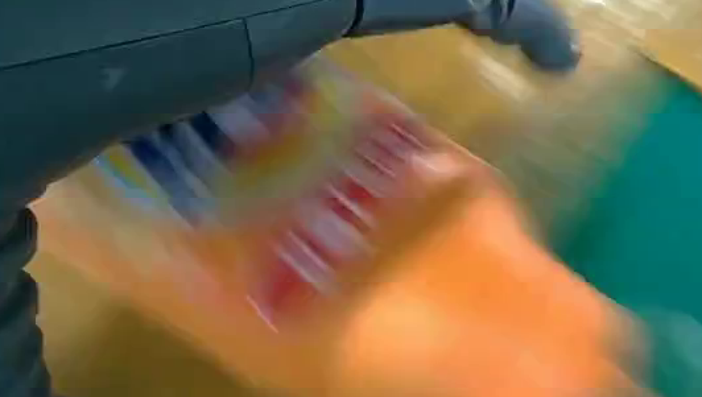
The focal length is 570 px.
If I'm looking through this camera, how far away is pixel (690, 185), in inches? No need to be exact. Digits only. 9
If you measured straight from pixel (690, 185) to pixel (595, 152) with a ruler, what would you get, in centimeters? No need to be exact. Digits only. 4
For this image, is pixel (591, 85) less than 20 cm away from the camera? No
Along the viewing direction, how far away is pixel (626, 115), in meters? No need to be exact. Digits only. 0.24
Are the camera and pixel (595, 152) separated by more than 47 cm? No
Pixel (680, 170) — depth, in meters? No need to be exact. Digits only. 0.23
